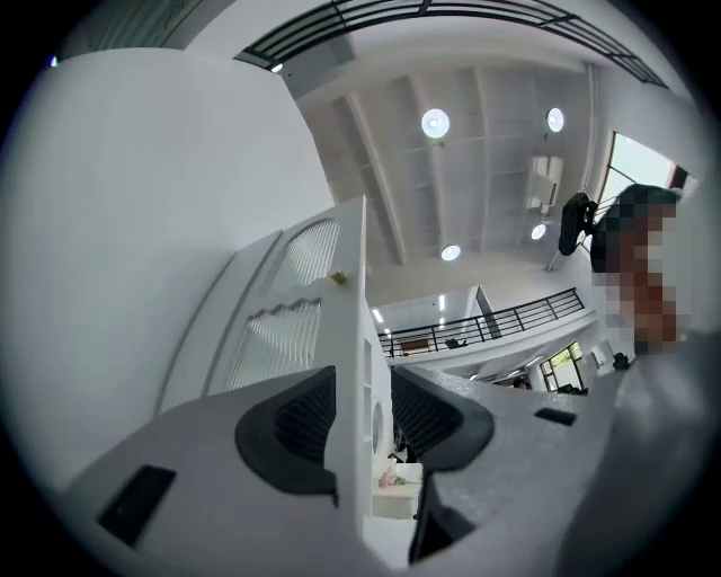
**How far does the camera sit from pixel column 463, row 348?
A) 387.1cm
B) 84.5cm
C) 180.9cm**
A)

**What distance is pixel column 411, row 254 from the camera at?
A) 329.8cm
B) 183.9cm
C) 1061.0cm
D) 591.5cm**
D)

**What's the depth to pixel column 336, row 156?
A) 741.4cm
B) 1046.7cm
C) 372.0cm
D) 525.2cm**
C)

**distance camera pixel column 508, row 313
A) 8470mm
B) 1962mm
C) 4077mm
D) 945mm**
C)

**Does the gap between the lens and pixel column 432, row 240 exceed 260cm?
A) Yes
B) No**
A)

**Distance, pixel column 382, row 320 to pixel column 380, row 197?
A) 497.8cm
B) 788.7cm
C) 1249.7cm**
A)

